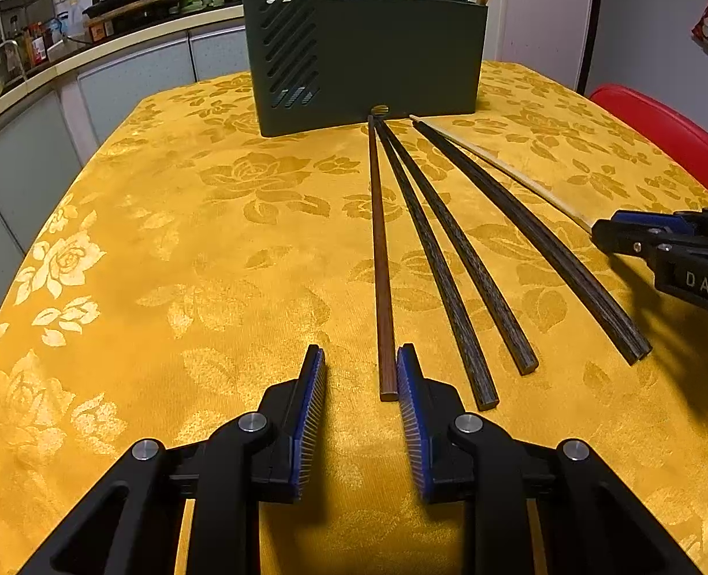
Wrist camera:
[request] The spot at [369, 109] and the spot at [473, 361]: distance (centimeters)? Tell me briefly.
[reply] roughly 23.9 centimetres
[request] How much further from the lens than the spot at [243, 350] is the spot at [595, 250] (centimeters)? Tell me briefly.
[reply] By about 3.5 centimetres.
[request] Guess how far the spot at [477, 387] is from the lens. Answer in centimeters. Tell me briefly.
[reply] Approximately 12.0 centimetres.
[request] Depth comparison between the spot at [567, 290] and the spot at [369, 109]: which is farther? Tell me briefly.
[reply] The spot at [369, 109] is further away.
